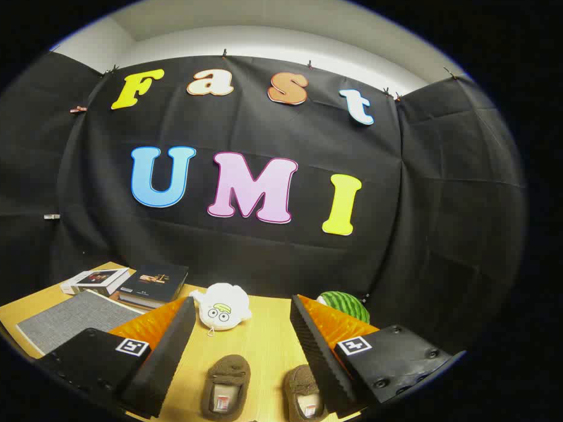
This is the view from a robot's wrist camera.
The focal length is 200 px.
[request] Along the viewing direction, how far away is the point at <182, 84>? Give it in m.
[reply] 0.774 meters
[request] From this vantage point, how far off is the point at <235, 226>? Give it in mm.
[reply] 858 millimeters
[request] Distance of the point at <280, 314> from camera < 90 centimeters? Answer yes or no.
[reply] yes
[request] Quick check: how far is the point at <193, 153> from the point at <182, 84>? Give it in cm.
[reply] 53.1 centimeters
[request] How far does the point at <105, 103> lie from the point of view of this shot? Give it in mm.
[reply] 673 millimeters
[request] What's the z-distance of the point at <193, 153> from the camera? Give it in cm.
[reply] 81.2 centimeters
